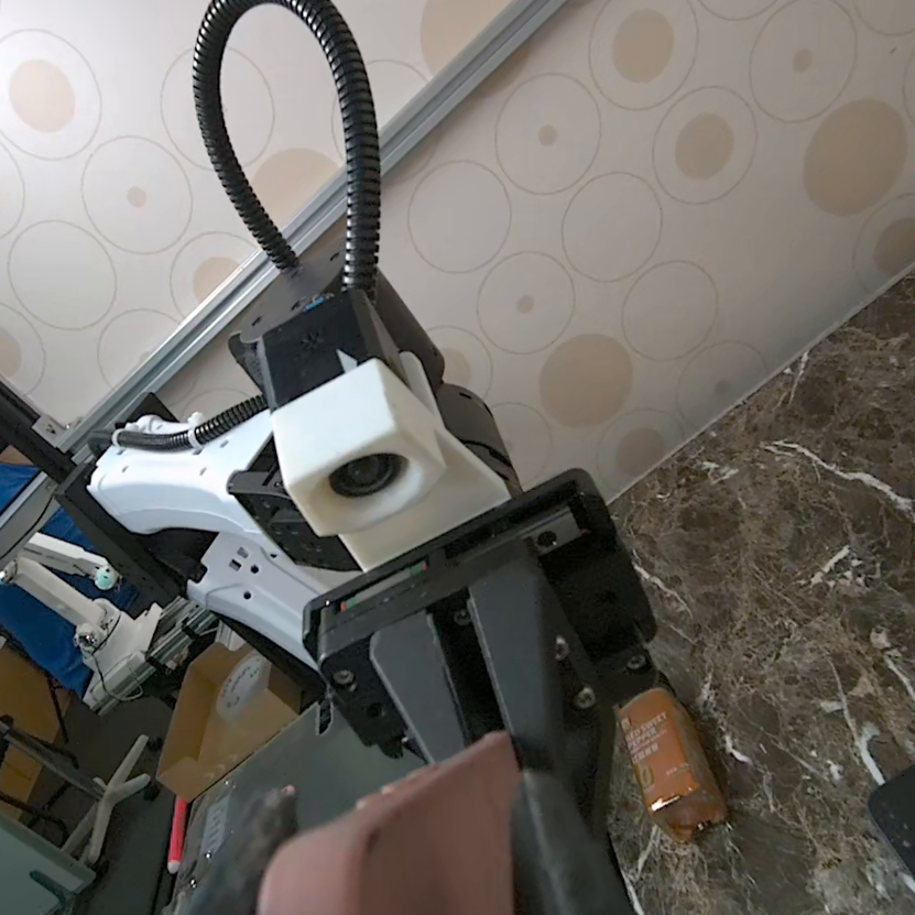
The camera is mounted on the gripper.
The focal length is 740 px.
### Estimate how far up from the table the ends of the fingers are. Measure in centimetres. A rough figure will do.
The fingertips are 42 centimeters off the table.

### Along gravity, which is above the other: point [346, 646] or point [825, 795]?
Of point [346, 646] and point [825, 795], point [346, 646] is higher.

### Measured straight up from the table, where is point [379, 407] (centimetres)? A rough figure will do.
Relative to the table, the height of point [379, 407] is 43 centimeters.

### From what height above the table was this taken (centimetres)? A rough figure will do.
The camera is 49 centimeters above the table.

